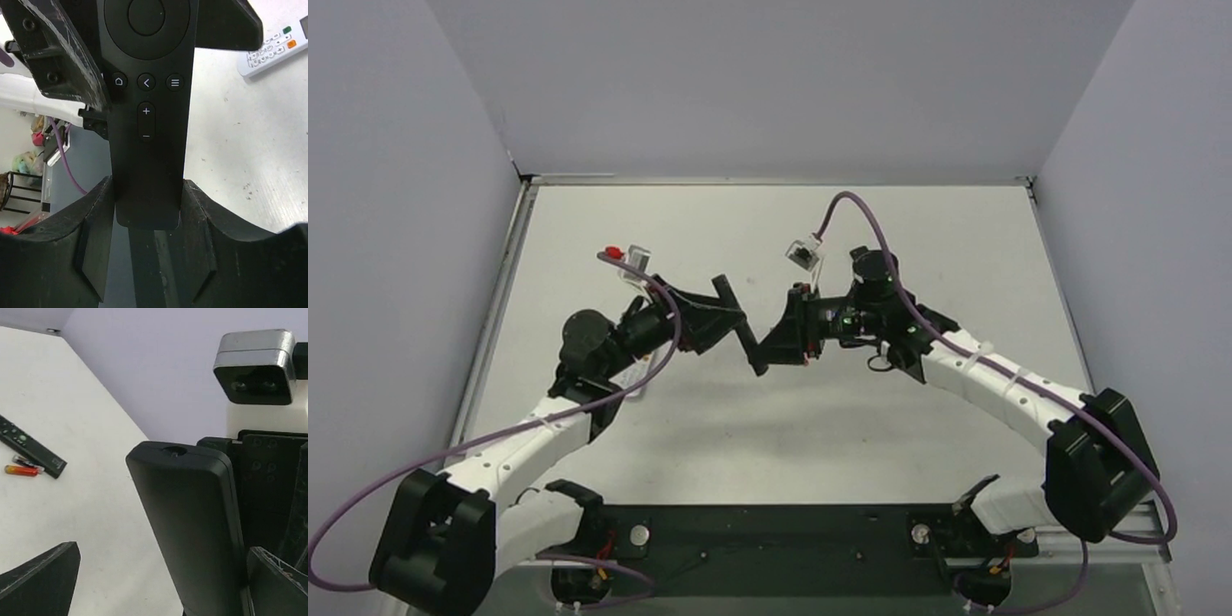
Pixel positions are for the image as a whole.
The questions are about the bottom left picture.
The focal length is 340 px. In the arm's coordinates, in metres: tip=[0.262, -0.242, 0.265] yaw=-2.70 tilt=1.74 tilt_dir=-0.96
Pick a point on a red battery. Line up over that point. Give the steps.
Red battery: at (21, 471)
Where the gripper would land: (161, 552)
Offset right in the picture: about -0.066 m
Offset up in the picture: about 0.286 m
Picture right, in the arm's axes = (cos(yaw), sin(yaw)) = (cos(-2.70), sin(-2.70)) = (-0.904, -0.427)
Picture up, in the arm's axes = (-sin(yaw), cos(yaw)) = (0.427, -0.904)
Move = offset right * picture right + offset up * picture up = -0.066 * (-0.904, -0.427) + 0.286 * (0.427, -0.904) = (0.182, -0.230) m
Goal = tip + move = (0.262, -0.242) + (0.182, -0.230) = (0.444, -0.472) m
Distance to move = sqrt(0.182^2 + (-0.230)^2) = 0.293 m
Lined up before the move (within 0.02 m)? 0.293 >= 0.02, so no
